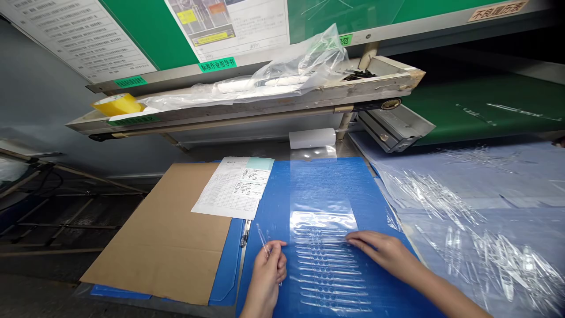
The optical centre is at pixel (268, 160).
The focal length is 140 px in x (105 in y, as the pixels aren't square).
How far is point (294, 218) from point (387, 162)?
0.385 meters

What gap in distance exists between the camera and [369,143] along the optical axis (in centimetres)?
53.0

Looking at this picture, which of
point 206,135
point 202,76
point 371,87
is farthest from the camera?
point 206,135

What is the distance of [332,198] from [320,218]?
0.275 ft

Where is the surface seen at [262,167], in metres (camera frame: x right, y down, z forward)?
(-0.023, 0.037, 0.528)

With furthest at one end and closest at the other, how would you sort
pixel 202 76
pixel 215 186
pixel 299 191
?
pixel 202 76
pixel 215 186
pixel 299 191

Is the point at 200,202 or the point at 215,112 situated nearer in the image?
the point at 215,112

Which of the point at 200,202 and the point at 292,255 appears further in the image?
the point at 200,202

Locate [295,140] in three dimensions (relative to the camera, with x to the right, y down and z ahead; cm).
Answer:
(9.8, -10.0, 51.3)

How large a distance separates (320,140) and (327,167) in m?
0.132

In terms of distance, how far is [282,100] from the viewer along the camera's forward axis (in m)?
0.265

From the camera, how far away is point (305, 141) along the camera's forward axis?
509mm

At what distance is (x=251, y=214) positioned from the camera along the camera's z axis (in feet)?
1.326

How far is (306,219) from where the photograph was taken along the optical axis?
36.9 centimetres

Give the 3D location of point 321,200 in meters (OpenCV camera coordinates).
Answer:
(0.151, 0.153, 0.401)

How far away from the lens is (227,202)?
0.442 meters

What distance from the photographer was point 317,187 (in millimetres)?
432

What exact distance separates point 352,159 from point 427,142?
0.776 feet

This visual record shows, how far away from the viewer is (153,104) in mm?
249

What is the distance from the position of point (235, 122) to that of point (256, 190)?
28.6 centimetres

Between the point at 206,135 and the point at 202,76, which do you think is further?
the point at 206,135

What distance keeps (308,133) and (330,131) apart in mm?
77

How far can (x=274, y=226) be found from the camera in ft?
1.216
